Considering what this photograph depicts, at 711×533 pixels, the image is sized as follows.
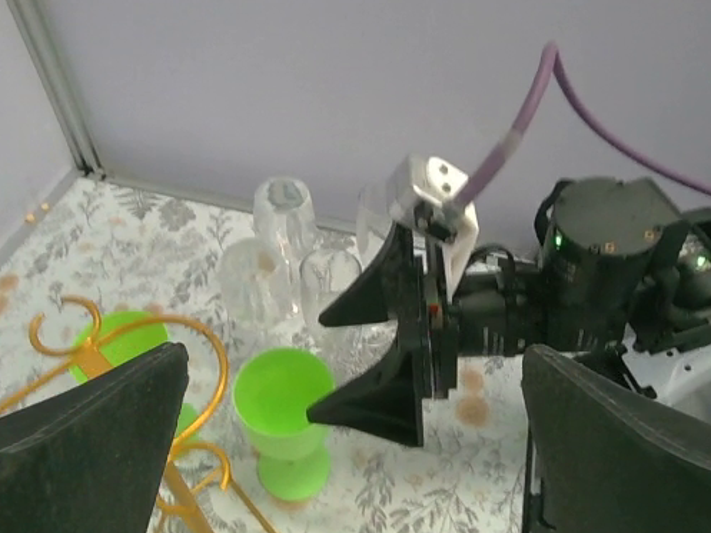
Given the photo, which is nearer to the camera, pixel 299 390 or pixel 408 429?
pixel 408 429

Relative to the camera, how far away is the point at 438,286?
32.7 centimetres

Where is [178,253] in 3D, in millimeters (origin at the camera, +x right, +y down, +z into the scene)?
(-244, -17, 770)

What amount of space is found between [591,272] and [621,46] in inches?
16.21

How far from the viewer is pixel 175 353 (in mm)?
142

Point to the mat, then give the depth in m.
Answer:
[162,246], 0.777 m

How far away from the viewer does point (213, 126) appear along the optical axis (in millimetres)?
810

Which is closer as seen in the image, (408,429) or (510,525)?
(408,429)

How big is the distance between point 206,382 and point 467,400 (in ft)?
0.989

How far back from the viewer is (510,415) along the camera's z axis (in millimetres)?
627

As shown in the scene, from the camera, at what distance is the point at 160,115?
817 millimetres

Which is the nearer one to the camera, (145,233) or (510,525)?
(510,525)

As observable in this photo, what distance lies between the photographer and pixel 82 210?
0.819 metres

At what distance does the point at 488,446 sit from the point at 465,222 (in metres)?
0.382

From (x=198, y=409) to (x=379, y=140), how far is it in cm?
41.3

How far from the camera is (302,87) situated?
72.6 cm

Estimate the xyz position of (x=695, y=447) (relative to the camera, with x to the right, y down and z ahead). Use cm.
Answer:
(5.0, 2.7, 7.9)

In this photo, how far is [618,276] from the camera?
0.292 meters
